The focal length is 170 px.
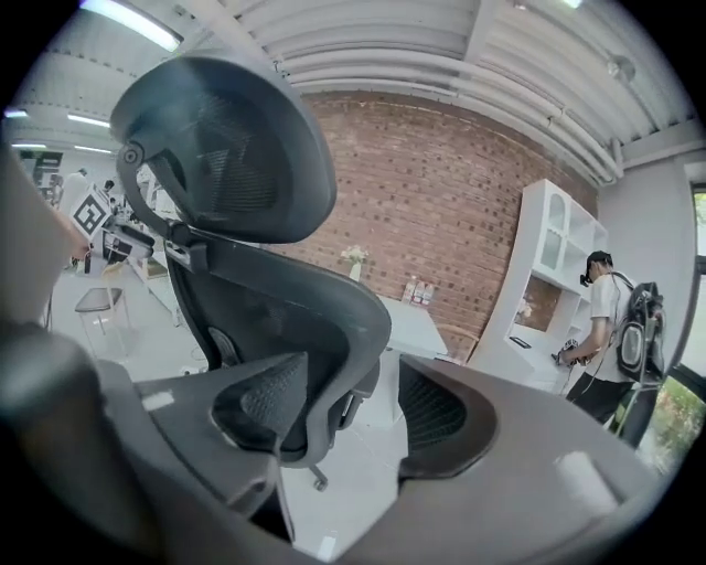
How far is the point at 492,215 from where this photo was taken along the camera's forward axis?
1.051m

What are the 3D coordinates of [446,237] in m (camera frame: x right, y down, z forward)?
(0.735, -0.286, 1.170)

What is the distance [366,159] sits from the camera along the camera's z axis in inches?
47.43

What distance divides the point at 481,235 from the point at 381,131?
1.183 metres

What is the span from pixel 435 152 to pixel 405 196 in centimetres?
46.6

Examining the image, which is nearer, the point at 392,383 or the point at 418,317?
the point at 418,317

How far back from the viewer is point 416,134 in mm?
1080

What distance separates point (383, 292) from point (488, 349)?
965 mm

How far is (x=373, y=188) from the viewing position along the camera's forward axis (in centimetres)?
123.3

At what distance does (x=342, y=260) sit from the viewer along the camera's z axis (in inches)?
54.24

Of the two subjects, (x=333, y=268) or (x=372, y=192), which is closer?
(x=372, y=192)

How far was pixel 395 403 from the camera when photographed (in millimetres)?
1053

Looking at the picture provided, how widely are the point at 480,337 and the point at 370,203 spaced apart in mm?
1466

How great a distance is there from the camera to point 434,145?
106.6 cm

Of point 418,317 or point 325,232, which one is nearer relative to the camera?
point 418,317

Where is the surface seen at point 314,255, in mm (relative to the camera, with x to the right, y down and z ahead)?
(-313, -169, 1426)

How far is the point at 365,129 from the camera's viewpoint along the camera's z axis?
116.1 cm

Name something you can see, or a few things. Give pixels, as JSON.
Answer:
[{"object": "person", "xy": [611, 331]}, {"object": "chair", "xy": [276, 297]}]
